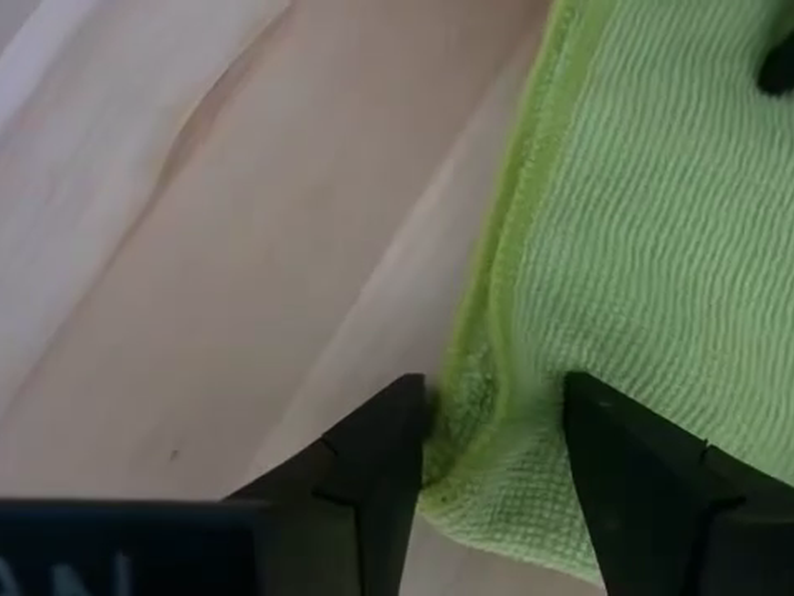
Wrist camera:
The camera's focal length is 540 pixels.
1. Tell me the gap between the fingertips and the hem at (493, 439). (in inches) Digits only.
0.4
